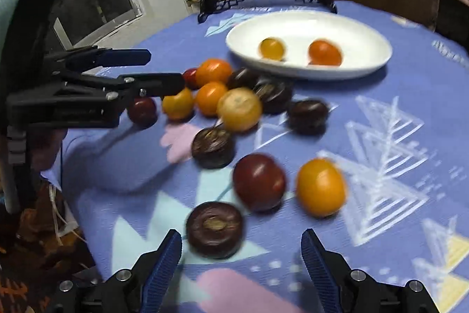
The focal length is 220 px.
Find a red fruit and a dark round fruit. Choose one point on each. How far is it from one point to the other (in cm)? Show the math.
Red fruit: at (259, 180), depth ≈ 13.5 cm
Dark round fruit: at (214, 232), depth ≈ 13.2 cm
Difference across the image ≈ 4.3 cm
Depth difference = 13.5 − 13.2 = 0.3 cm
Total distance = √(difference across the image² + depth difference²) = √(4.3² + 0.3²) = 4.3 cm
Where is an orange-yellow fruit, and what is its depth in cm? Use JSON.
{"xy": [320, 186], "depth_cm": 13.1}
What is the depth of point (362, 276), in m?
0.07
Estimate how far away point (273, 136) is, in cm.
19.8
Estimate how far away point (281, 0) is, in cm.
46.9
